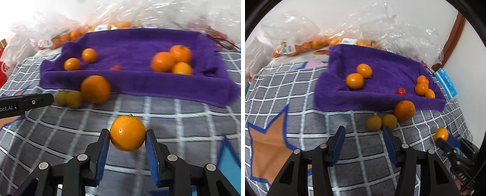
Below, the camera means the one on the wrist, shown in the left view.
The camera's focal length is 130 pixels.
1. How far back from the lens is the checked cloth near column 199, row 125?
~0.140 m
2. How far back from the lens is the mandarin near column 127, row 133?
~0.104 m
3. How far back from the lens is the surface at column 94, row 149?
~0.087 m
4. How far back from the lens is the surface at column 77, row 50?
~0.311 m
